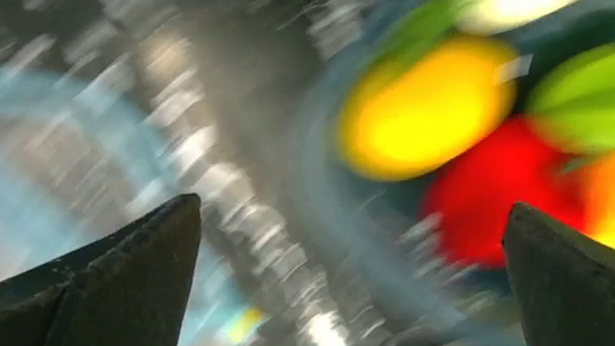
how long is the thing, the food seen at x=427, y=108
roughly 98 millimeters
